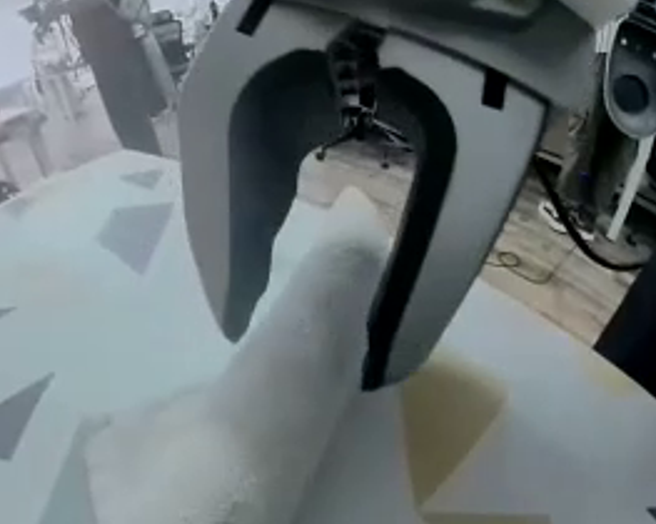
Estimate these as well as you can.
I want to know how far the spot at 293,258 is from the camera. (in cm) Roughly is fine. About 26 cm
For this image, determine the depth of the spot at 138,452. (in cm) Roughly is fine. About 13 cm
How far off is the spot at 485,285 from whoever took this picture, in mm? About 259 mm
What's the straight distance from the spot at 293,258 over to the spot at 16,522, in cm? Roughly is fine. About 22 cm
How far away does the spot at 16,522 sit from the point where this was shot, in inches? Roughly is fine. About 3 in
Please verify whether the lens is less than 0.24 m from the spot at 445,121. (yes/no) Yes
